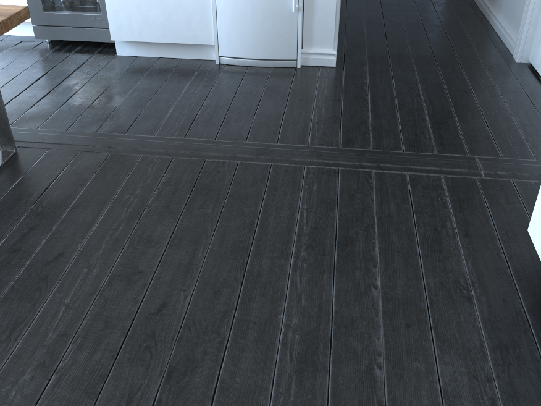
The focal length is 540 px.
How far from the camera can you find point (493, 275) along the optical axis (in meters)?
2.14

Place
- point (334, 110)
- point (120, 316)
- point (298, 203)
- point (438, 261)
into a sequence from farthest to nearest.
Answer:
point (334, 110) > point (298, 203) > point (438, 261) > point (120, 316)

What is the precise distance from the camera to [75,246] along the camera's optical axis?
2.30 metres

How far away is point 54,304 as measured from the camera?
204 cm

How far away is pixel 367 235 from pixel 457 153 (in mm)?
904

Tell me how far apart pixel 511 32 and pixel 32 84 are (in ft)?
11.8

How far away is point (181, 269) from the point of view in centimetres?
218

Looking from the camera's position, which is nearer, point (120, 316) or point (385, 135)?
point (120, 316)

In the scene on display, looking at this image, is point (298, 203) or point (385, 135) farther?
point (385, 135)

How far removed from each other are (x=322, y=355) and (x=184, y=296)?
558 millimetres

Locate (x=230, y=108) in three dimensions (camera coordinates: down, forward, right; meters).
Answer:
(-0.59, 3.34, -0.25)

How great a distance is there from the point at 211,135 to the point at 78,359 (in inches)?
60.5

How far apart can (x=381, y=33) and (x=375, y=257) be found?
2.88 meters

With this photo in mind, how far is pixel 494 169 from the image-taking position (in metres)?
2.75

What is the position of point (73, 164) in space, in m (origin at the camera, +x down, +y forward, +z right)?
(-0.20, 2.82, -1.01)

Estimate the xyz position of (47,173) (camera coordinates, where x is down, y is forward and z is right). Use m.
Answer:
(-0.15, 2.75, -1.12)

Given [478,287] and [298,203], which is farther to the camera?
[298,203]

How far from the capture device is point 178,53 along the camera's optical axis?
158 inches

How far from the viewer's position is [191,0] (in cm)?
369

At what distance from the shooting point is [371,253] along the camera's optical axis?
88.6 inches

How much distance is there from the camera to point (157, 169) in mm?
2772

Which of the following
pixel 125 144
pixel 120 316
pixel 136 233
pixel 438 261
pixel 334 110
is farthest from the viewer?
pixel 334 110

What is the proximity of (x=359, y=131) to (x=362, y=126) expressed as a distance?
0.19 ft
